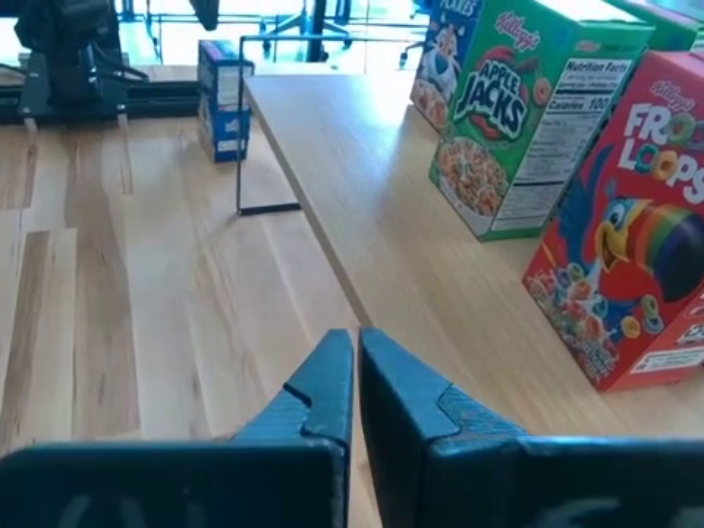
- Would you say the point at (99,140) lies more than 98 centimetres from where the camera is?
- no
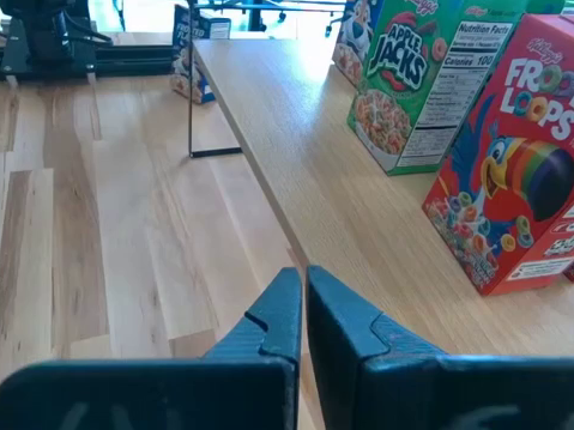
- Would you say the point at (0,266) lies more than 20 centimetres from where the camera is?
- yes
